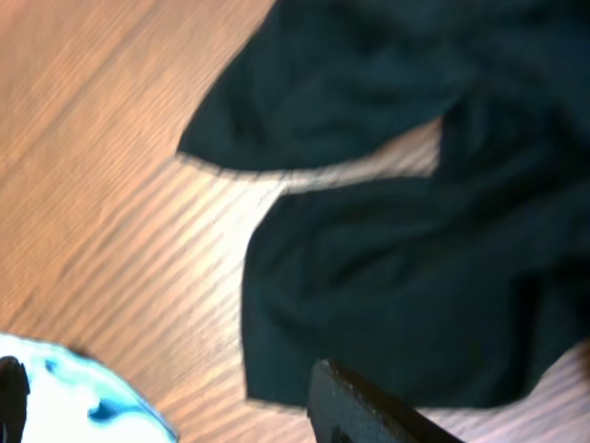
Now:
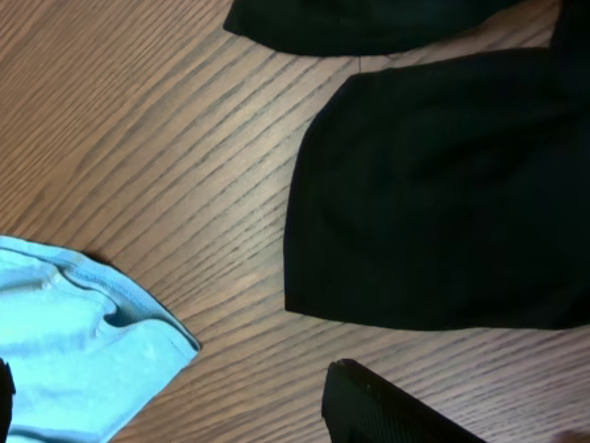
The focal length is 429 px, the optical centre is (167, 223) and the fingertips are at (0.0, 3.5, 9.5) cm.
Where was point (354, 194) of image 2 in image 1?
[290, 295]
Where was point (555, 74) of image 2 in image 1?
[436, 192]
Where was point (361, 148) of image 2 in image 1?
[291, 257]
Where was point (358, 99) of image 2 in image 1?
[287, 214]
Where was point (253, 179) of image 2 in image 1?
[210, 281]
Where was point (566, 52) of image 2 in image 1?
[446, 171]
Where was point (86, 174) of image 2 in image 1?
[68, 277]
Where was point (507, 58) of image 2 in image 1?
[399, 179]
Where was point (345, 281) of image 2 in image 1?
[296, 370]
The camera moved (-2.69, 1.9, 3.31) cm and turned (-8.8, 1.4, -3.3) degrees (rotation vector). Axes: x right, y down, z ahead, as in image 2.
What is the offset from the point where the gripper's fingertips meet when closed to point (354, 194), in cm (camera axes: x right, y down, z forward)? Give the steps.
Match in image 1: (290, 295)
Lens distortion: small
Corrected for the turn = (290, 295) rotated by (8.8, -1.4, 3.3) degrees = (275, 235)
Shift in x = 275 − 354 = -79 px
Pixels from centre = 275 − 167 = 108 px
Depth = (focal length × move right − pixels from centre × move ahead) / shift = (429 × (-2.69) − 108 × 3.31) / (-79) = (-1154.01 − 357.48) / (-79) = -1511.49 / (-79) = 19.1 cm
Right of the camera = (x − centre x) × depth / focal length = (354 − 167) × 19.1 / 429 = 8.3 cm
Down from the camera = (y − centre y) × depth / focal length = (194 − 223) × 19.1 / 429 = -1.3 cm
From the fingertips = (right, down, depth) − fingertips = (8.3, -1.3, 19.1) − (0.0, 3.5, 9.5) = (8.3, -4.8, 9.6) cm
Between the fingers? no
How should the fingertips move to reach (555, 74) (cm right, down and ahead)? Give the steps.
Match in image 1: (436, 192)
Lens distortion: small
Corrected for the turn = (436, 192) rotated by (8.8, -1.4, 3.3) degrees = (430, 141)
Shift in x = 430 − 555 = -125 px
Pixels from centre = 430 − 167 = 263 px
Depth = (focal length × move right − pixels from centre × move ahead) / shift = (429 × (-2.69) − 263 × 3.31) / (-125) = (-1154.01 − 870.53) / (-125) = -2024.54 / (-125) = 16.2 cm
Right of the camera ≈ 14.8 cm
Down from the camera ≈ -5.7 cm
From the fingertips = (right, down, depth) − fingertips = (14.8, -5.7, 16.2) − (0.0, 3.5, 9.5) = (14.8, -9.2, 6.7) cm
Between the fingers? no
